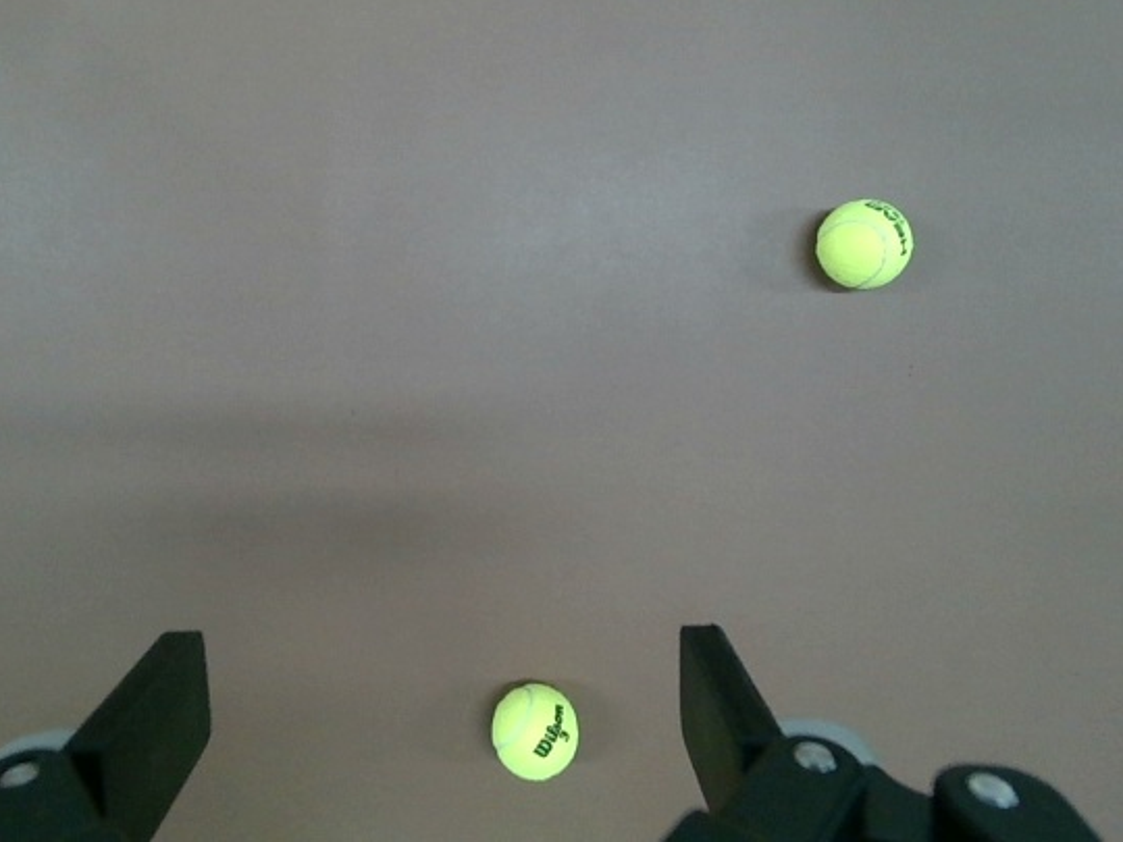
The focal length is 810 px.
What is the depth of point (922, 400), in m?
0.64
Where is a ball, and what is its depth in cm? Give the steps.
Location: (864, 238)
Edge pixels: (864, 200), (864, 287)
Apparent size = 287 - 200 = 87 px
True size ≈ 6.4 cm
Distance = focal length * true size / apparent size = 810 * 6.4 / 87 = 59.6 cm
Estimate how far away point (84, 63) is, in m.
0.62
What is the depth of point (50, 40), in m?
0.62
